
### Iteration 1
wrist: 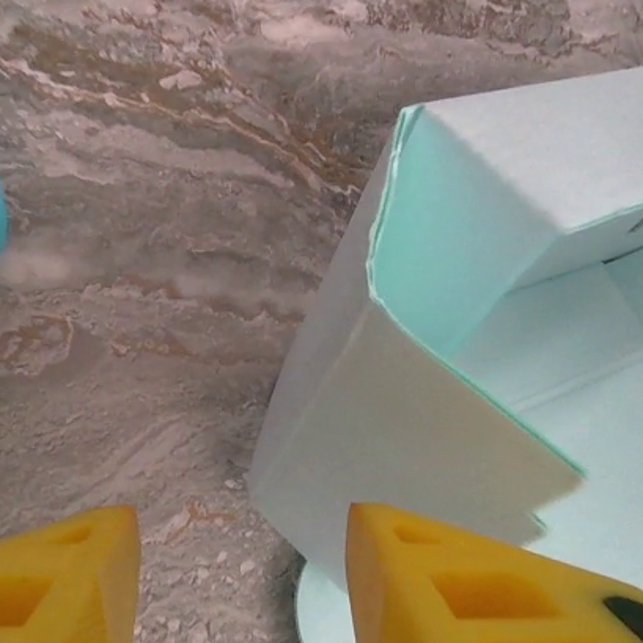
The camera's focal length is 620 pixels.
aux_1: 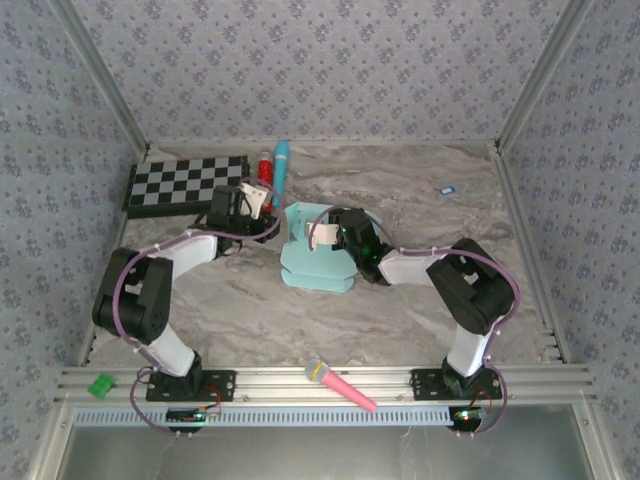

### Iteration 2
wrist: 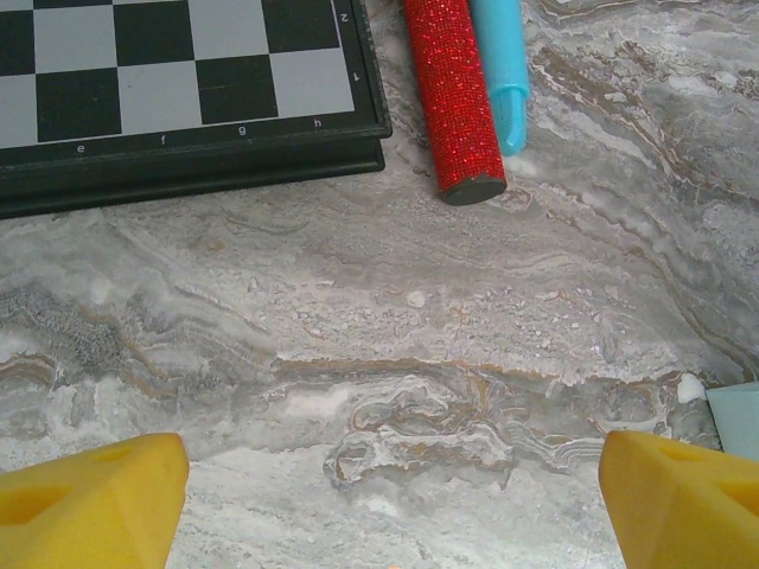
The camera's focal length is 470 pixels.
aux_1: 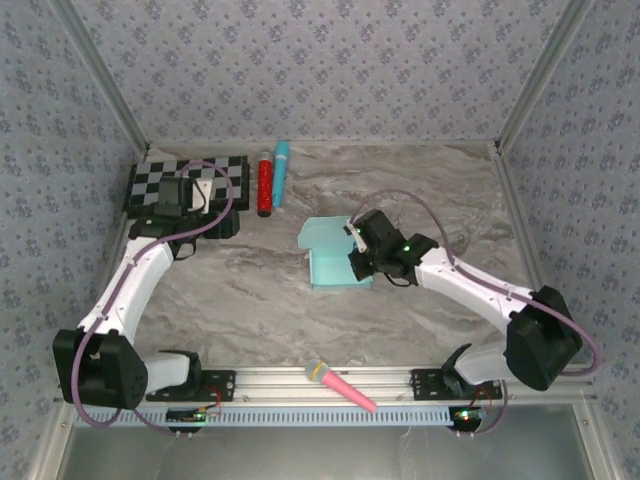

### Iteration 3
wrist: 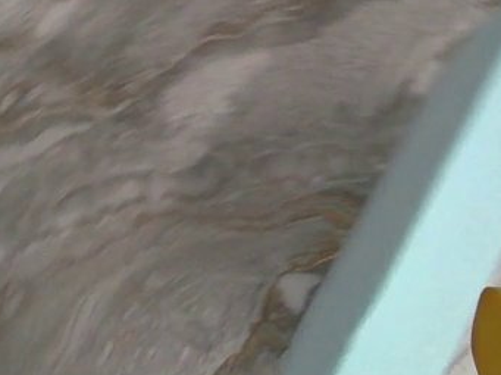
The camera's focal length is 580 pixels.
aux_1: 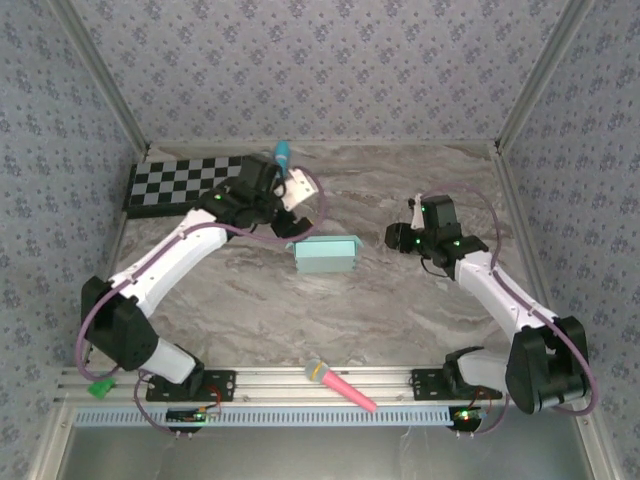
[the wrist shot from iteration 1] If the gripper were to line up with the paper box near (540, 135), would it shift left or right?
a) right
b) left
a

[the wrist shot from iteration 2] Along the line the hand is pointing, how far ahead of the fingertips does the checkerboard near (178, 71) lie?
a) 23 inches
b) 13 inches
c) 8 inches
c

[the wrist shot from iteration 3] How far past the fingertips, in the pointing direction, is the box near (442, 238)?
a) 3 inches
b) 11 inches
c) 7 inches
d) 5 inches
a

